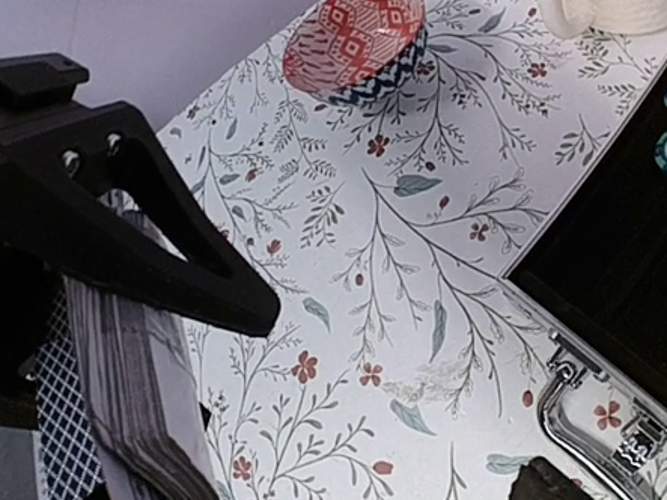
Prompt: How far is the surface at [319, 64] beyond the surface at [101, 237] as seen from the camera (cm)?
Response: 29.3

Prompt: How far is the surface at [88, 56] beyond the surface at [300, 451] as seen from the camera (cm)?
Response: 22.3

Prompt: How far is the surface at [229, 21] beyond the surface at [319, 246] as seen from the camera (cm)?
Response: 19.7

